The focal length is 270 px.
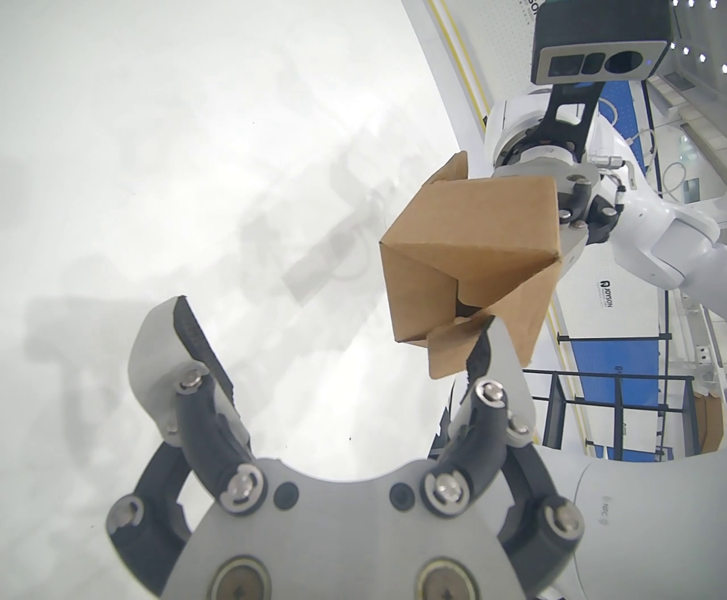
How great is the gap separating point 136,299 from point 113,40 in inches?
7.05

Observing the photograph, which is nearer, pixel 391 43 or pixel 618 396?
pixel 391 43

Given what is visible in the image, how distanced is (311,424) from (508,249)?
22.3 centimetres

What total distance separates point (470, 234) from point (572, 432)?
4.433 meters

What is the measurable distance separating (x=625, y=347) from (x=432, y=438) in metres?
3.858

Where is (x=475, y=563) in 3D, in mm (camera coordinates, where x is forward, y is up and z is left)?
(46, -47, -23)

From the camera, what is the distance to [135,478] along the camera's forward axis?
158mm

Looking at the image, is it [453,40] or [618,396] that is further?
[453,40]

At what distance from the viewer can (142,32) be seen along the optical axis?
17.4 centimetres

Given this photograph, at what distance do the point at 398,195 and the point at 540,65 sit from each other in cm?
24.7

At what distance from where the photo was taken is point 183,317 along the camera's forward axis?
3.89 inches

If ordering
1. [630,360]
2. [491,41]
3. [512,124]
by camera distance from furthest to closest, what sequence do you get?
[630,360] → [491,41] → [512,124]

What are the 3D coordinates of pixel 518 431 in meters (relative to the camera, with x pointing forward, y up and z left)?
(0.079, -0.038, -0.051)

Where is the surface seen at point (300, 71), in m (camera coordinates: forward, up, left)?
(0.274, 0.246, 0.049)

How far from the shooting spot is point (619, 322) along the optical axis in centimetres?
282.7

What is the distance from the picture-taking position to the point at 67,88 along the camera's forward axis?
0.145 m

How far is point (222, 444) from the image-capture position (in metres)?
0.067

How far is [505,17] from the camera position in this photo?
1888 mm

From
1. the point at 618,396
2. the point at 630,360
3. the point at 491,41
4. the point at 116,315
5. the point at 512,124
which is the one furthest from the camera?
the point at 630,360

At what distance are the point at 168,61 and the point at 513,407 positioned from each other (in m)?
0.303

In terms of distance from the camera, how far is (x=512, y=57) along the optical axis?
6.694 ft

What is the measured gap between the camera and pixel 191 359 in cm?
8.6

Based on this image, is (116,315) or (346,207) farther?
(346,207)
